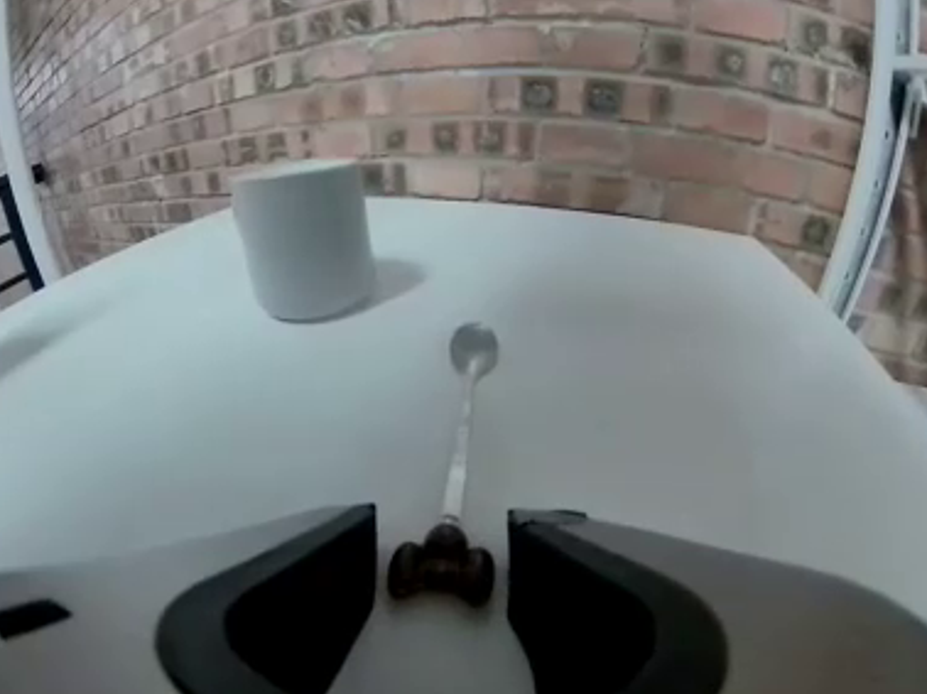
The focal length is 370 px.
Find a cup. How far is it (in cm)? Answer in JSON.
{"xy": [300, 217], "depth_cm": 19.7}
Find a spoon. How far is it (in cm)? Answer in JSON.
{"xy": [479, 356], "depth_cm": 20.2}
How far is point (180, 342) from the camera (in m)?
0.226
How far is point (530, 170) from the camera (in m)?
0.475
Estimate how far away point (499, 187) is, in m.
0.504
